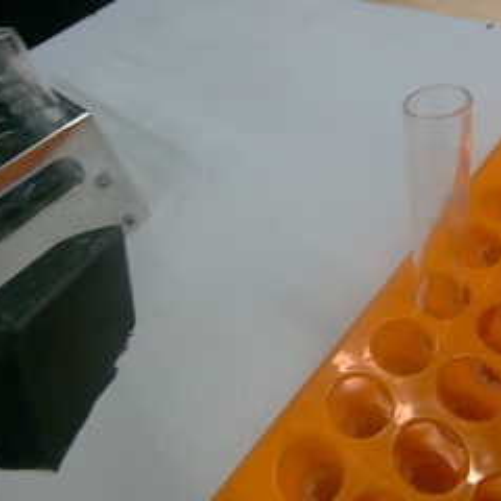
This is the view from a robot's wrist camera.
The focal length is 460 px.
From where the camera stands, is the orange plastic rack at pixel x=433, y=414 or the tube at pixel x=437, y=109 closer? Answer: I'd say the tube.
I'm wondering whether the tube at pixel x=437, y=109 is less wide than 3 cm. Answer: yes
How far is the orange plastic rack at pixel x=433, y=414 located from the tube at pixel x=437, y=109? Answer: About 0.080 m.
